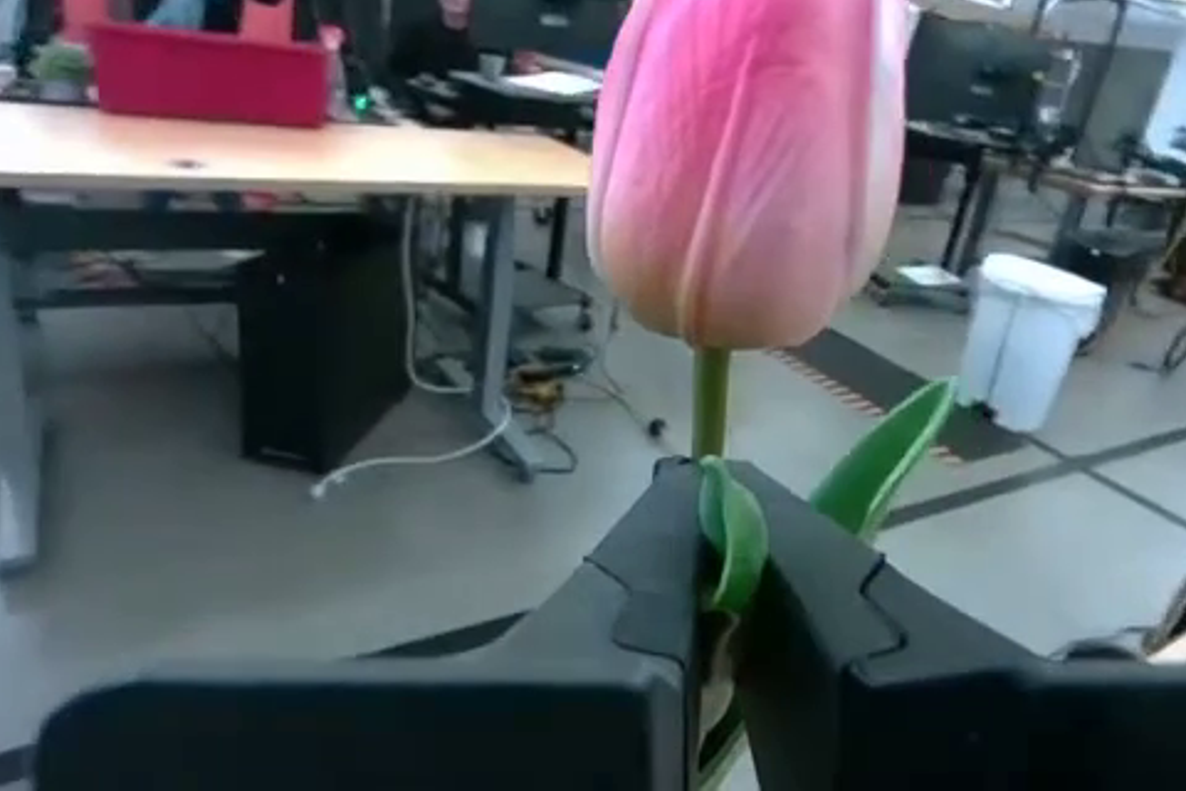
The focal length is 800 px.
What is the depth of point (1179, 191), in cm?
468.5
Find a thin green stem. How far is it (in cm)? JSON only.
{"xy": [712, 359], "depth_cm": 9.8}
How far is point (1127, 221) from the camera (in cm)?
480.2
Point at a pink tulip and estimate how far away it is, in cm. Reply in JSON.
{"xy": [749, 132], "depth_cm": 8.4}
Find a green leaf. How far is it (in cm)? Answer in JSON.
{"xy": [727, 505], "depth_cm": 8.5}
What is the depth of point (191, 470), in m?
2.080
